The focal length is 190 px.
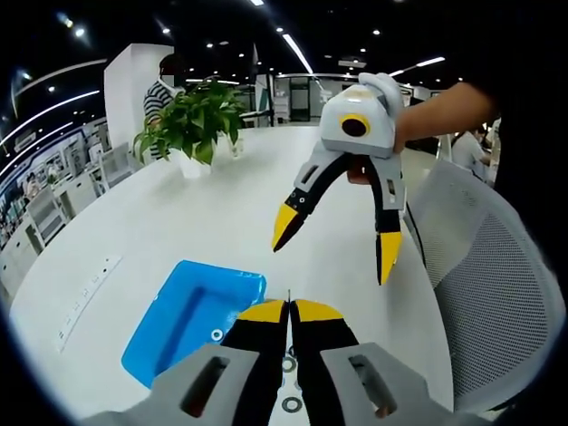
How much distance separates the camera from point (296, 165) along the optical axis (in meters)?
0.669

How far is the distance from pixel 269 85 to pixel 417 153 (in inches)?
168.48

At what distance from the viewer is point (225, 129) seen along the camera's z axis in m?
0.531

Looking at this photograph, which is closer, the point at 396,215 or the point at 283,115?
the point at 396,215

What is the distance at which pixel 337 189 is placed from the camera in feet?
1.605

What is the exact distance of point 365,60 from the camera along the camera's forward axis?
3.570 metres

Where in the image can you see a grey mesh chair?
(502,285)

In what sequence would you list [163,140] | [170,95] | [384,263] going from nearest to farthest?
[384,263] → [163,140] → [170,95]

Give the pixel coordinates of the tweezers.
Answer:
(289, 303)

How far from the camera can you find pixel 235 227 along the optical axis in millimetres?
372

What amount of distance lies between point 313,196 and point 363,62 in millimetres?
5797

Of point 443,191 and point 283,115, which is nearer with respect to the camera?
point 443,191

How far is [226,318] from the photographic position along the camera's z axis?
205 millimetres

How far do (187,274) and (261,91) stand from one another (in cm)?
191.2

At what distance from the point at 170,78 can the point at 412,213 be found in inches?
65.51

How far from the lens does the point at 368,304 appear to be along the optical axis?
0.211 m

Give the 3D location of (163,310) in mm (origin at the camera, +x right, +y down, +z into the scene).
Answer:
(-145, 116, 174)

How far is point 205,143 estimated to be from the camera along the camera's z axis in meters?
0.512

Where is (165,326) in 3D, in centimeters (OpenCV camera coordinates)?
(-14.6, 13.8, 16.9)
